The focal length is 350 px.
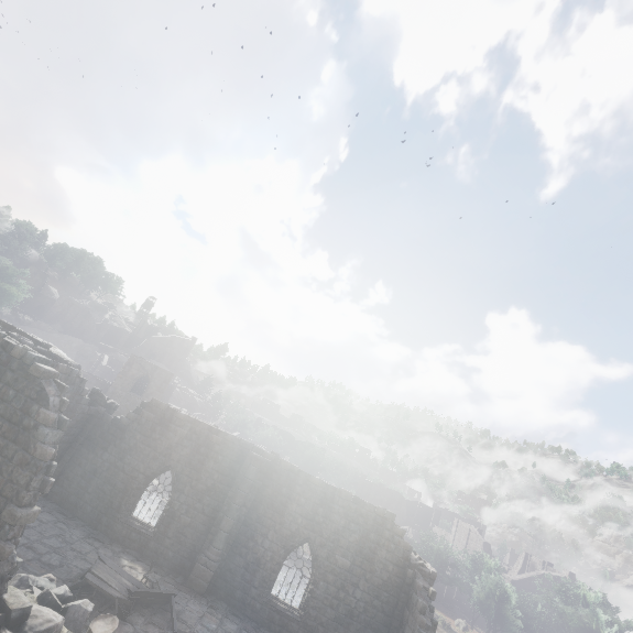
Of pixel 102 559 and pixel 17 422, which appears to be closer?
pixel 17 422

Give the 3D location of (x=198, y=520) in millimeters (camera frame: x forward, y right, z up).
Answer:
(18277, -6186, -10639)

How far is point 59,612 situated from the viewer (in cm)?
1054

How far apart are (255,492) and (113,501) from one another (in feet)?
24.9

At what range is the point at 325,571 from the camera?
57.8ft

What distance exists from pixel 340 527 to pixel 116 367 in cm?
6467

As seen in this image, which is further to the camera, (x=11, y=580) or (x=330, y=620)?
(x=330, y=620)

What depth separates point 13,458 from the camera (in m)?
10.3

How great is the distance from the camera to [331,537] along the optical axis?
1815 cm

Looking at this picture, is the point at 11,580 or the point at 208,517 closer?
the point at 11,580

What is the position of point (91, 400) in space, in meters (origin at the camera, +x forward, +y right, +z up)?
(20.03, -13.06, -4.87)

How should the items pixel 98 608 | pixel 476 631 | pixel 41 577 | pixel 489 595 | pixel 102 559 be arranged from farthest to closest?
pixel 476 631
pixel 489 595
pixel 102 559
pixel 98 608
pixel 41 577

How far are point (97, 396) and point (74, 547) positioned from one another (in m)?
7.56

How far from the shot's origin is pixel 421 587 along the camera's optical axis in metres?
16.5

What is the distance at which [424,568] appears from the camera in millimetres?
17650

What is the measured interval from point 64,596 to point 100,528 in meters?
7.81

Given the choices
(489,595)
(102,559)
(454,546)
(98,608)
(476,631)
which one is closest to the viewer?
(98,608)

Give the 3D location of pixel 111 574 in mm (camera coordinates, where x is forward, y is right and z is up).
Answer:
(13633, -8053, -10107)

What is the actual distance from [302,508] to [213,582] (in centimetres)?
538

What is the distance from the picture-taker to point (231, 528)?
17859mm

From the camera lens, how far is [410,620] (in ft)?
52.0

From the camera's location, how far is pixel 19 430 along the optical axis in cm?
1057

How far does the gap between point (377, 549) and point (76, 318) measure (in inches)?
3122
